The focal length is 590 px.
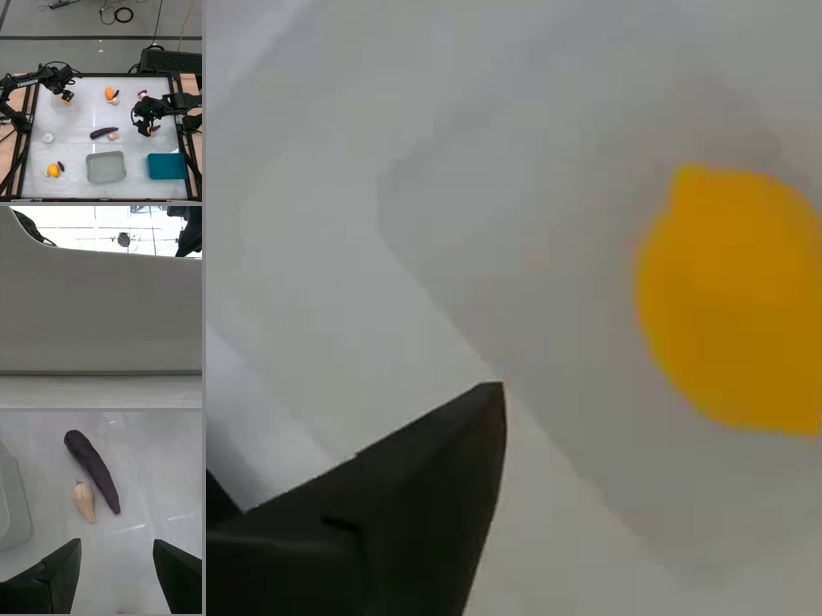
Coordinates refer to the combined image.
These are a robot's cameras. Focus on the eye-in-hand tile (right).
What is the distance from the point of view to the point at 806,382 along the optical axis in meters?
0.161

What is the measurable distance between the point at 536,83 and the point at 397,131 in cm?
4.4

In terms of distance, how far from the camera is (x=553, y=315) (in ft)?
0.589

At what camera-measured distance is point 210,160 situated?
0.199 m

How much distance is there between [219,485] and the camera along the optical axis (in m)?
0.229

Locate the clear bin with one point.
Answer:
(299,148)

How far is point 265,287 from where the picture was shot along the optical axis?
0.205 meters

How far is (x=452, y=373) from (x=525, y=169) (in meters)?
0.068

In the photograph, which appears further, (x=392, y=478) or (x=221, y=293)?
(x=221, y=293)

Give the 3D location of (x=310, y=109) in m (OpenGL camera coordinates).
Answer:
(-0.059, 0.058, -0.187)

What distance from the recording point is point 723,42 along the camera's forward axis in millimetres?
150

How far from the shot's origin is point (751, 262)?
158mm

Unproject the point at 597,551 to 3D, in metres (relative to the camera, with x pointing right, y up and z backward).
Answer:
(0.028, -0.082, -0.194)

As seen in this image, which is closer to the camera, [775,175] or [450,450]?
[450,450]

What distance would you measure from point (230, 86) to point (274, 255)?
0.168ft

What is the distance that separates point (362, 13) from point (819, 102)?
0.129 metres

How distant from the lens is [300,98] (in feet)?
0.611

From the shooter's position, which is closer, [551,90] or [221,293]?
[551,90]
